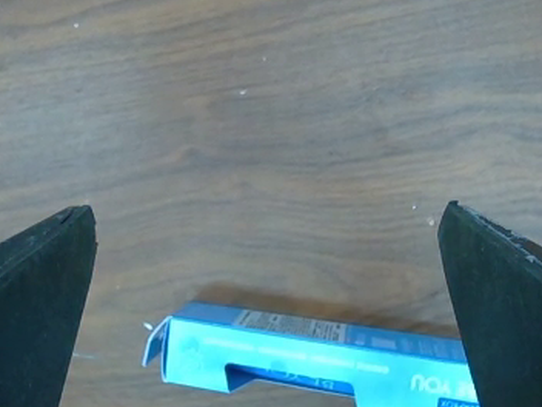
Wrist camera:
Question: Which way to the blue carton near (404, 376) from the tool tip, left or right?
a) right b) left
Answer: a

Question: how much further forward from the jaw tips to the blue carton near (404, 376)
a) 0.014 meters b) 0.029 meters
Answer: a

